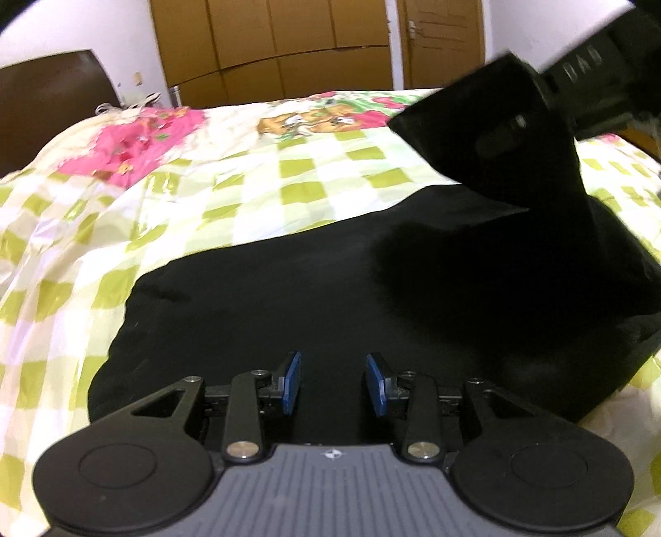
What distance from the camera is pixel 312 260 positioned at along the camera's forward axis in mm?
234

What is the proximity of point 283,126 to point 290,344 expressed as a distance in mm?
645

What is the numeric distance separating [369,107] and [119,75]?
5.142ft

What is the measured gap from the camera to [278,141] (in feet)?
1.806

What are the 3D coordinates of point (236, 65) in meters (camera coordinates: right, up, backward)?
(-0.701, 1.590, -1.741)

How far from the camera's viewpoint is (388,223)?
25.3 cm

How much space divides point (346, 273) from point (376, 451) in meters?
0.168

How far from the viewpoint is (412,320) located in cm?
18.5

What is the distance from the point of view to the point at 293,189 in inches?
14.44

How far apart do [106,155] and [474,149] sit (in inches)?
31.86

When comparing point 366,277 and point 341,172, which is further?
point 341,172

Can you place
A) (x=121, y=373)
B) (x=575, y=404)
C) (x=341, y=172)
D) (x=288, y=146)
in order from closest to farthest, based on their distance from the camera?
(x=575, y=404)
(x=121, y=373)
(x=341, y=172)
(x=288, y=146)

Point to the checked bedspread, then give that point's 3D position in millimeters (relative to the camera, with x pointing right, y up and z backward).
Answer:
(256, 186), at (-104, 134, -397)

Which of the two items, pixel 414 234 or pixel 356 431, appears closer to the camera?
pixel 356 431

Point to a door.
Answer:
(442,41)

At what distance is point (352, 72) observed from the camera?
1905 millimetres

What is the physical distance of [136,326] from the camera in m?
0.187

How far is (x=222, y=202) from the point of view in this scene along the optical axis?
0.378 metres

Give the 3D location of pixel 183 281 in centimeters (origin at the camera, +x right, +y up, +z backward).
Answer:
(-11.7, 0.2, -22.2)
